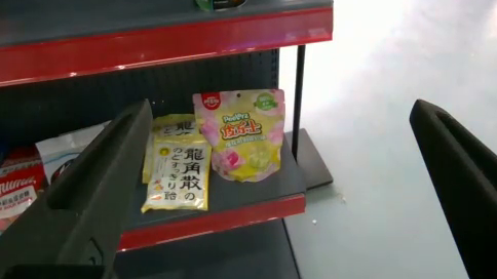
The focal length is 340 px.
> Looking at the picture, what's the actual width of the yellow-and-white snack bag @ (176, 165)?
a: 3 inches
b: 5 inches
b
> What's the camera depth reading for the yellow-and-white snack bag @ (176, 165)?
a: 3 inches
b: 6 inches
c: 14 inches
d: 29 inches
d
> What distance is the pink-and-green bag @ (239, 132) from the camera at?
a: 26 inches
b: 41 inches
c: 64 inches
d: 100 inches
a
